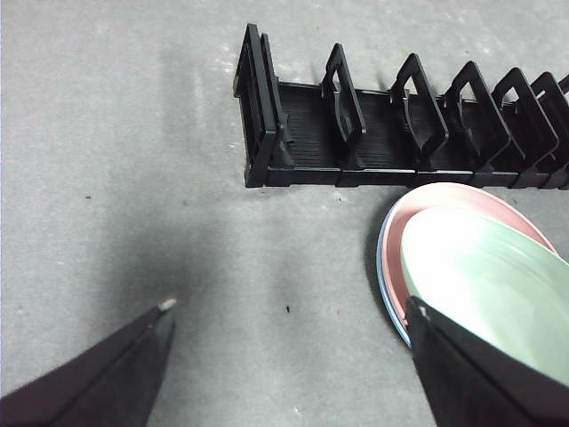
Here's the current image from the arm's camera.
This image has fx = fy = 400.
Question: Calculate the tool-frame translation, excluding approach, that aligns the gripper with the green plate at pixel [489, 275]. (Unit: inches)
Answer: 8 in to the right, 5 in down

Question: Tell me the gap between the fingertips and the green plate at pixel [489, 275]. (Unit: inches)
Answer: approximately 13 in

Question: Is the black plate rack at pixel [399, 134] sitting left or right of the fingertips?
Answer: right

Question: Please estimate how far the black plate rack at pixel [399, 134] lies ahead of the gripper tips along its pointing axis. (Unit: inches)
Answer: approximately 13 in

